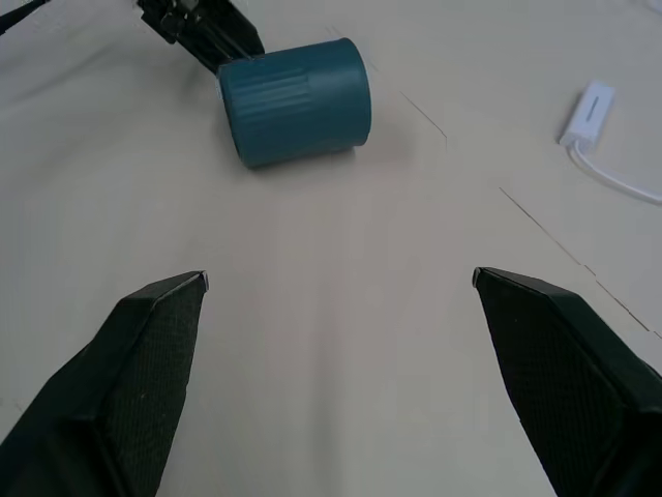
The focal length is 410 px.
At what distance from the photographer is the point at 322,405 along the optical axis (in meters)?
0.213

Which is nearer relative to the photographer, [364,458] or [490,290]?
[490,290]

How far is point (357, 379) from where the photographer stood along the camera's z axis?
8.72 inches

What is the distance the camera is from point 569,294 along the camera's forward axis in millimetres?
73

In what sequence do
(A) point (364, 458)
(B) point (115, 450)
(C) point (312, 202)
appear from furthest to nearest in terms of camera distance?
1. (C) point (312, 202)
2. (A) point (364, 458)
3. (B) point (115, 450)

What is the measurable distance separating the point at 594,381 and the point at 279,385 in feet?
0.587

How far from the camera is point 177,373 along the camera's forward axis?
0.081 meters

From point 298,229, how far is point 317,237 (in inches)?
0.56

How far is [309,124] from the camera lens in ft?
0.879

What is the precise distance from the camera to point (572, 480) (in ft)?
0.211

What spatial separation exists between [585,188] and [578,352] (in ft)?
0.955

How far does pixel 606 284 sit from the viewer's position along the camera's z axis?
257 millimetres

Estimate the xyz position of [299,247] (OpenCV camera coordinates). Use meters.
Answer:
(-0.017, 0.000, 0.267)

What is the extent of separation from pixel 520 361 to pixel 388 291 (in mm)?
172

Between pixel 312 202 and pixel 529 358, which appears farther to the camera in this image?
pixel 312 202

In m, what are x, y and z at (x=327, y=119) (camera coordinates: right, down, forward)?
(0.001, -0.085, 0.270)

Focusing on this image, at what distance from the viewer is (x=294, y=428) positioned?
0.675ft
